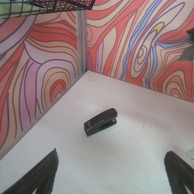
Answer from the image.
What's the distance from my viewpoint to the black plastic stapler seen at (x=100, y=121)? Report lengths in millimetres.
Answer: 304 mm
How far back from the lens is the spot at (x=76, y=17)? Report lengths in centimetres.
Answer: 44.8 cm
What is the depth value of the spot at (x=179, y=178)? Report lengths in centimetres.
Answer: 7.0 cm
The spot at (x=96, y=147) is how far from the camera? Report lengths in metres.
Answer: 0.295 m
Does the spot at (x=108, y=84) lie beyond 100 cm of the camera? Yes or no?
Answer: no
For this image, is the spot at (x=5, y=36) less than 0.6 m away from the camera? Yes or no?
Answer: yes
